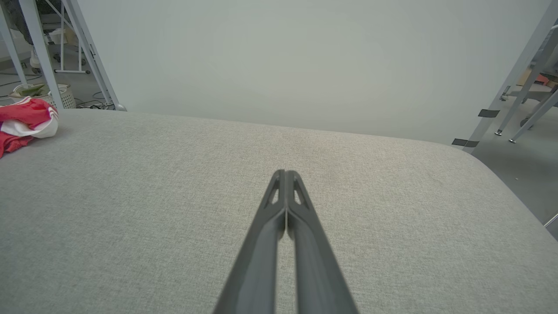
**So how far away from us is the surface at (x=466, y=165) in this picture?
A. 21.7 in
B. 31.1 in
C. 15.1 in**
C

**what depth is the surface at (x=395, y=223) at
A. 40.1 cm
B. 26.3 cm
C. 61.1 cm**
B

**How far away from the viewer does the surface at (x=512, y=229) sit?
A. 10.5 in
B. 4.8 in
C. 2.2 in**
A

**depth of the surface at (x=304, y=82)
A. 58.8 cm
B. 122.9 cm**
A

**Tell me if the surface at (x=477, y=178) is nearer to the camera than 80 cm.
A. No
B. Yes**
B

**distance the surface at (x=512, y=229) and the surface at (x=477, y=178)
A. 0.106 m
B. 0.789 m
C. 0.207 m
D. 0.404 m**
A

